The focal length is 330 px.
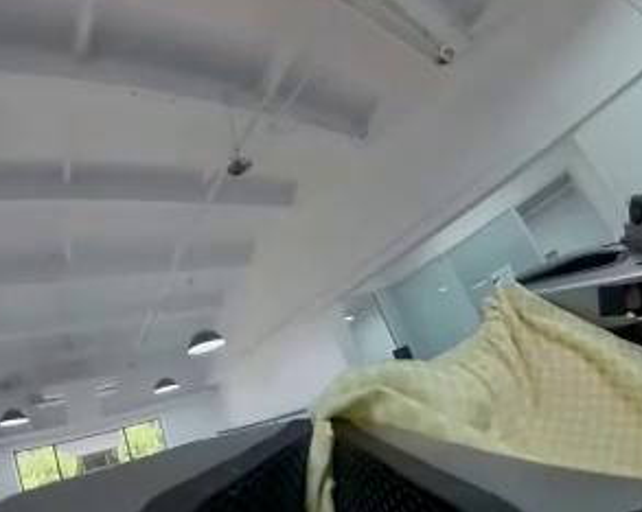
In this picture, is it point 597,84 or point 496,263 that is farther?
point 496,263

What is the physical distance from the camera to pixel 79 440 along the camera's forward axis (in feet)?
16.936

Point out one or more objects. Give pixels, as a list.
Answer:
- cloth (579,397)

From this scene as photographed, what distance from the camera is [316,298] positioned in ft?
14.722

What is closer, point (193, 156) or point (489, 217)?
point (193, 156)

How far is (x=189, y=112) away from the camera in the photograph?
2.787 m

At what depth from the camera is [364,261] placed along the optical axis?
3878 millimetres

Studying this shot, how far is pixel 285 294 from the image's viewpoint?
494.4 cm

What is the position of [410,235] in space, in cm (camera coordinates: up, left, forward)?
(21.9, -94.7, 341.9)

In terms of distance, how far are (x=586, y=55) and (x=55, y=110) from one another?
4.377 metres

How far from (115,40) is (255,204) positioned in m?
2.485

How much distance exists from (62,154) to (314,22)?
2.539 meters

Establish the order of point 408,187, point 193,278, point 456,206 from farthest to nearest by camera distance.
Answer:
point 193,278 > point 408,187 > point 456,206

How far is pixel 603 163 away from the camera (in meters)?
2.878

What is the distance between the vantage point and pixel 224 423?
245.72 inches

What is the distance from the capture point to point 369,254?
12.574 feet

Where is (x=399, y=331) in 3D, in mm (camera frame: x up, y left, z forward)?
(-1318, -1372, 5599)

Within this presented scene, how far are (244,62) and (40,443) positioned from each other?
722.3 cm
